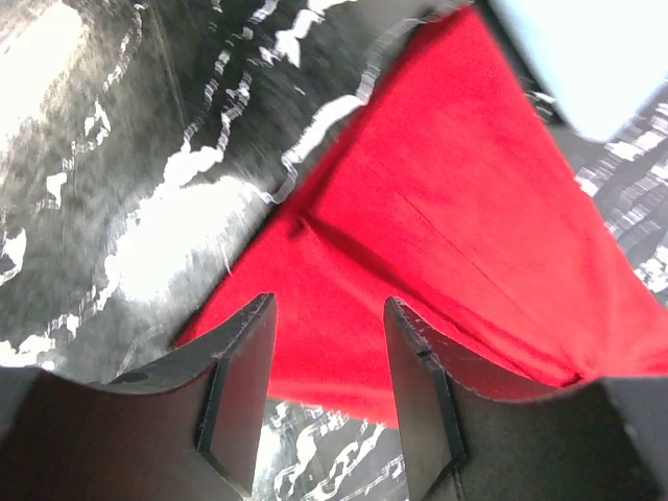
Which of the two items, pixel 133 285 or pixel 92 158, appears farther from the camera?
pixel 133 285

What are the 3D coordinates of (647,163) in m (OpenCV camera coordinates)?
(0.244, -0.071, 0.314)

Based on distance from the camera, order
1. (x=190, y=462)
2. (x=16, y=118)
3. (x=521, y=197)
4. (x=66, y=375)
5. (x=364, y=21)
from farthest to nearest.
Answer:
(x=521, y=197)
(x=66, y=375)
(x=364, y=21)
(x=16, y=118)
(x=190, y=462)

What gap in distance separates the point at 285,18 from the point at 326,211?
0.093 meters

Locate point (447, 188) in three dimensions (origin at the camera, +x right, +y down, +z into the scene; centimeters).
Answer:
(6.7, -4.0, 24.4)

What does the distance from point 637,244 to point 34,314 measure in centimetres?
45.2

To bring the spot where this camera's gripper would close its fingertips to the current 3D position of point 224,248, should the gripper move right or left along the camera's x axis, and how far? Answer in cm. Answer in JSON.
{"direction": "left", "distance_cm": 5.6}

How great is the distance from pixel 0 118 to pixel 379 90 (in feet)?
0.528

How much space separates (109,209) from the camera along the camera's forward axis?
7.21 inches

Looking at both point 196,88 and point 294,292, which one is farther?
point 294,292

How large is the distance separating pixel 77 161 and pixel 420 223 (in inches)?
7.07

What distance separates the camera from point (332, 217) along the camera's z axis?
224 mm

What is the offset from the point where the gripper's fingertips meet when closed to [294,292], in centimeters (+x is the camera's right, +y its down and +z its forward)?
(-2.2, 0.3, 9.1)

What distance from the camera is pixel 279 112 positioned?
0.191 m

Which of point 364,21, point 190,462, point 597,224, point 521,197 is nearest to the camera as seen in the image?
point 190,462

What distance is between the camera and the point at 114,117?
167mm

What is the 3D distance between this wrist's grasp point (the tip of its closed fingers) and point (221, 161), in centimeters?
9.2

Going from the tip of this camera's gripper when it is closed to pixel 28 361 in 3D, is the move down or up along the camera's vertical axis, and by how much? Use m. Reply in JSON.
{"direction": "down", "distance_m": 0.035}

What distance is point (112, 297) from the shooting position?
0.667 ft

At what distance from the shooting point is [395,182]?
0.750 ft

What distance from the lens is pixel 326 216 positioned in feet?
0.730

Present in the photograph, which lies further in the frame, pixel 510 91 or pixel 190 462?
pixel 510 91

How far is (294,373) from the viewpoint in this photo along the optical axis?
0.874 ft

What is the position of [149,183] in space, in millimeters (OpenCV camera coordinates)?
(-85, -32, 184)

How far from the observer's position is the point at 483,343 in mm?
332

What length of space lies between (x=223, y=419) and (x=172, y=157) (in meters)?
0.136

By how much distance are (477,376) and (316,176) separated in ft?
0.503
